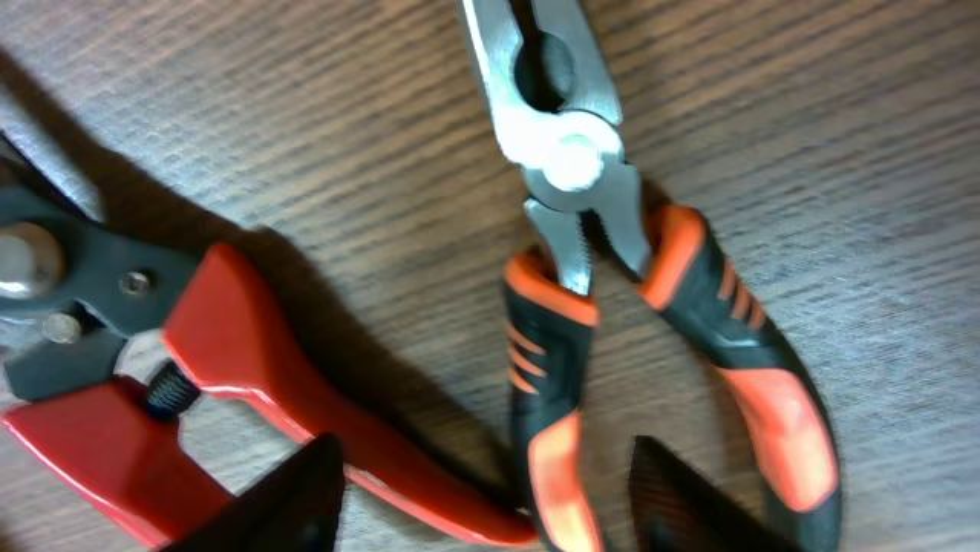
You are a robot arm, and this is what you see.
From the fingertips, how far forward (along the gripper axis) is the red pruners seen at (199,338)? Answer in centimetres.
Roughly 1.1 cm

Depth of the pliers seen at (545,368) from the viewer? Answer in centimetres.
Roughly 9.0 cm

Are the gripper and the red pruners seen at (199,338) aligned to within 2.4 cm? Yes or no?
No

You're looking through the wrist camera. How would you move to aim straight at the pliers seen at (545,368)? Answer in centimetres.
1.1 cm to the right, 1.8 cm up

